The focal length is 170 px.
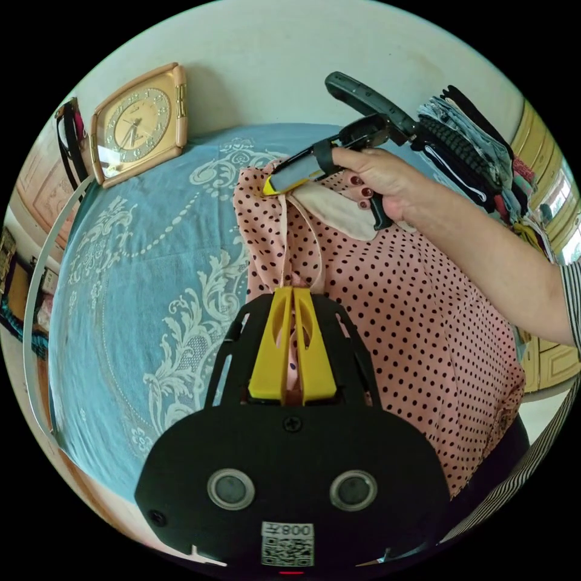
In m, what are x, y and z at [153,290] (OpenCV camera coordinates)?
(-0.241, -0.009, 0.239)

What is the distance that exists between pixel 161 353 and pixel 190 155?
623 mm

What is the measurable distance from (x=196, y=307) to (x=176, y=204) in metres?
0.278

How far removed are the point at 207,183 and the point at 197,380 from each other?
0.432 meters

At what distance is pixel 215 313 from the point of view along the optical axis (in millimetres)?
234

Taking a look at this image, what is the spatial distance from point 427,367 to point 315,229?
0.309 meters

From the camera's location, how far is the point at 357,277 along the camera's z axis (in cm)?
25.2

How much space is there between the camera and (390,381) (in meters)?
0.203

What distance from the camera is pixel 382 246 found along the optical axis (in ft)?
0.933

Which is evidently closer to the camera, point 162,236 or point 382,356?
point 382,356

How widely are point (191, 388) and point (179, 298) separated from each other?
13.9cm

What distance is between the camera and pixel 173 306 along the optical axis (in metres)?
0.233

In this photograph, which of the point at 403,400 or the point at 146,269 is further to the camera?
the point at 146,269

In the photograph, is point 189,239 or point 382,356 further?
point 189,239

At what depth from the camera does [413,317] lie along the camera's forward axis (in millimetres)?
240

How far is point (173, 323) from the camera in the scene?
22.3 centimetres

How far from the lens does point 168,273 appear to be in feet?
0.829

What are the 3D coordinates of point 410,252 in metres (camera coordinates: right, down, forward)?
(0.231, -0.084, 0.280)

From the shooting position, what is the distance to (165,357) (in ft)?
0.666

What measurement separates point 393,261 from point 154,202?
22.57 inches

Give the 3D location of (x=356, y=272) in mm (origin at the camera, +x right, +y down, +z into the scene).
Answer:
(102, -37, 253)
